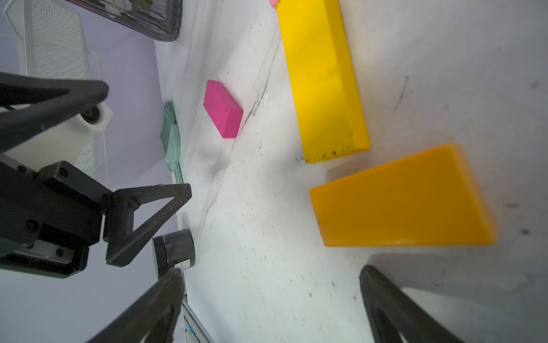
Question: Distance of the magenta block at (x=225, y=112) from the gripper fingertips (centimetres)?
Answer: 13.3

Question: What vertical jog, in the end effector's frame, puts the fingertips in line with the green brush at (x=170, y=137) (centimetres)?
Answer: 3.7 down

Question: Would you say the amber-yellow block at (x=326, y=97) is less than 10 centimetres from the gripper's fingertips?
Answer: yes

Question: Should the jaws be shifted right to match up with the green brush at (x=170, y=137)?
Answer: no

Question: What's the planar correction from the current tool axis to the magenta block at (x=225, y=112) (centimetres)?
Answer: 4.2 left / 5.2 up

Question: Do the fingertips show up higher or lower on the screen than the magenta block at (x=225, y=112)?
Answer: lower

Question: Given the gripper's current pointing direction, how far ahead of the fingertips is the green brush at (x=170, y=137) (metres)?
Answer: 0.318

